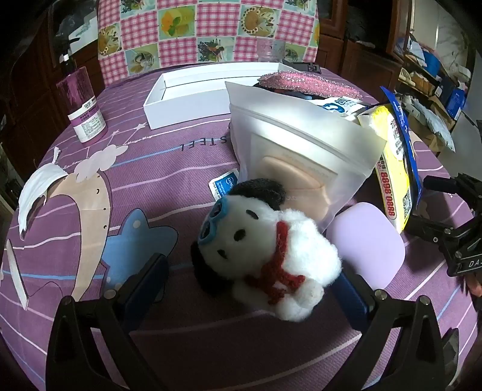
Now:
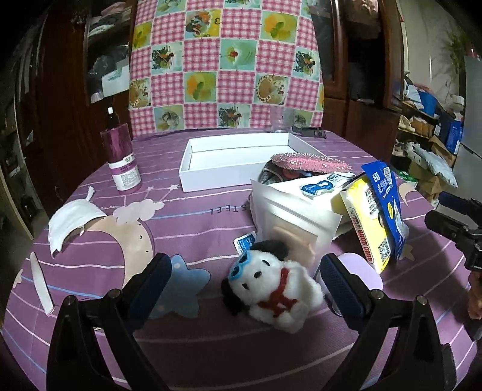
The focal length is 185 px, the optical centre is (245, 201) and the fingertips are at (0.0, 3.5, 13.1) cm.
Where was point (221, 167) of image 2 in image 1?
[194, 92]
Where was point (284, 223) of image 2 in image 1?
[282, 151]
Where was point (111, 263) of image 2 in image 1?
[69, 232]
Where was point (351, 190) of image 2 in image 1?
[376, 116]
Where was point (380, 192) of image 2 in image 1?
[404, 127]
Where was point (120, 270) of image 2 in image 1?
[77, 238]
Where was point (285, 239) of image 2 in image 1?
[282, 177]
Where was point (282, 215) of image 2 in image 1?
[279, 139]
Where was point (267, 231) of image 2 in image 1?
[253, 165]
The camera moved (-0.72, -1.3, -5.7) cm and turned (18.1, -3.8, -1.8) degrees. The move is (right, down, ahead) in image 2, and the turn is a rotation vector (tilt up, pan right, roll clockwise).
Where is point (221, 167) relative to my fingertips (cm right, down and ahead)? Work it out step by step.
In image 1: (194, 92)
Lens distortion: too large to triangulate
Depth by eye ≈ 28.1 cm
Right of the camera ≈ -3.6 cm
Down from the camera ≈ -5.4 cm
Offset = (right, down, depth) − fingertips = (-3.6, -5.4, 28.1) − (0.0, 3.5, 13.1) = (-3.6, -8.9, 15.0) cm
Is that point where the fingertips would close? no
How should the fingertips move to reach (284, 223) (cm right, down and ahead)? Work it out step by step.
In image 1: (282, 151)
Lens distortion: too large to triangulate
Depth by eye ≈ 14.3 cm
Right of the camera = (x − centre x) × depth / focal length = (284 − 245) × 14.3 / 185 = 3.0 cm
Down from the camera = (y − centre y) × depth / focal length = (223 − 201) × 14.3 / 185 = 1.7 cm
Offset = (right, down, depth) − fingertips = (3.0, 1.7, 14.3) − (0.0, 3.5, 13.1) = (3.0, -1.8, 1.2) cm
Is that point where the fingertips would close? no
